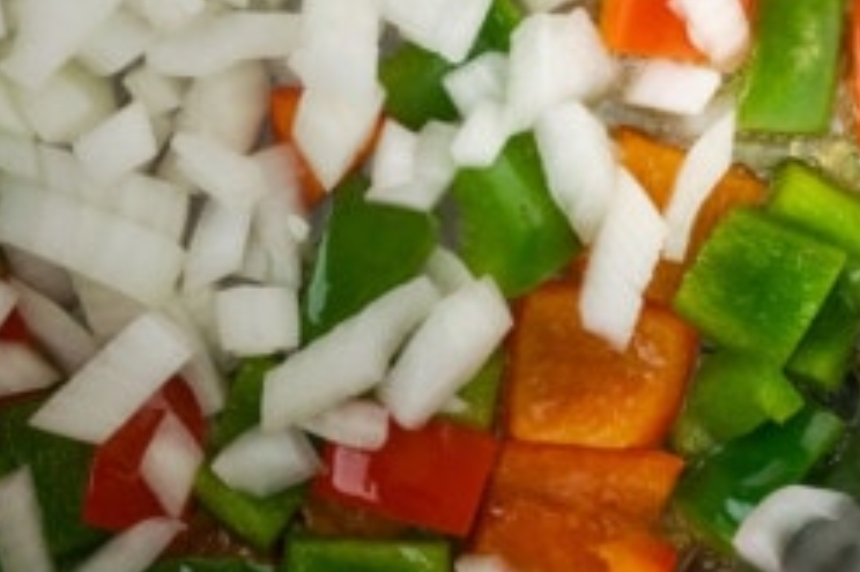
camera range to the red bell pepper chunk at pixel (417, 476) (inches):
20.4
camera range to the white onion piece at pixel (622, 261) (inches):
20.6
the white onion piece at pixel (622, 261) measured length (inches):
0.8
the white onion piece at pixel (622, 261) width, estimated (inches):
0.3
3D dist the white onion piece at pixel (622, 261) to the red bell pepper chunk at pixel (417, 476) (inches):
1.4
